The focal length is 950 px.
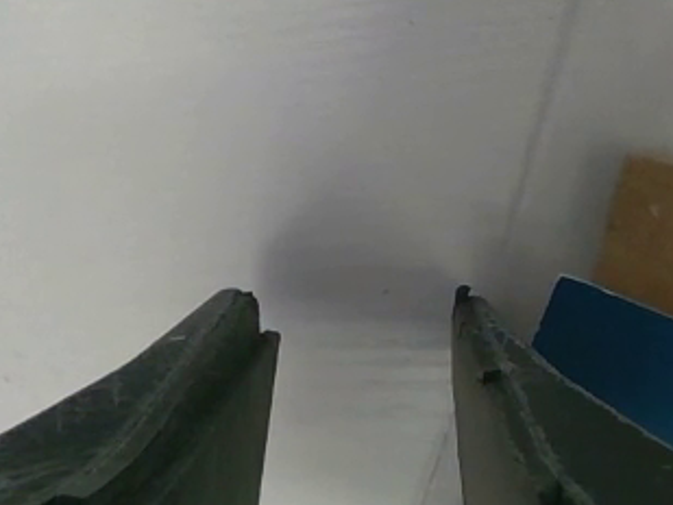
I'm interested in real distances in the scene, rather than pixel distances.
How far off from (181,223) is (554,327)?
6.2cm

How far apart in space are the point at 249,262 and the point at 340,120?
0.030 m

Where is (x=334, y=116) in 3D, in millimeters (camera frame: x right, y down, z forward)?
(0, -20, 140)

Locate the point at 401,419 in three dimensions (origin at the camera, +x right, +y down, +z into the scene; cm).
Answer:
(1.1, 2.8, 15.9)

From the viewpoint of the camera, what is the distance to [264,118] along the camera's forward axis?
0.144 m

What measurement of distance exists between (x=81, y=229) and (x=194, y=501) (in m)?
0.075

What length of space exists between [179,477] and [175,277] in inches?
2.76

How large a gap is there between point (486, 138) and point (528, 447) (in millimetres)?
60

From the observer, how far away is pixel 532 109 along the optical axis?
0.130 metres

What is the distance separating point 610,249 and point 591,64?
2.7 cm

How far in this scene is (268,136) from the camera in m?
0.145

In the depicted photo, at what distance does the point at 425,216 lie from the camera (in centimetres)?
14.2

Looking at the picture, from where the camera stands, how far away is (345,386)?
0.160 m

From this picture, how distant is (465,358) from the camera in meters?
0.123

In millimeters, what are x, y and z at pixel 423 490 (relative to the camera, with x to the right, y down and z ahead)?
(15, 41, 164)

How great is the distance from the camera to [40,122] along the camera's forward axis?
0.515ft

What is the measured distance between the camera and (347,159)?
0.468 ft

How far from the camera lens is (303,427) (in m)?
0.167
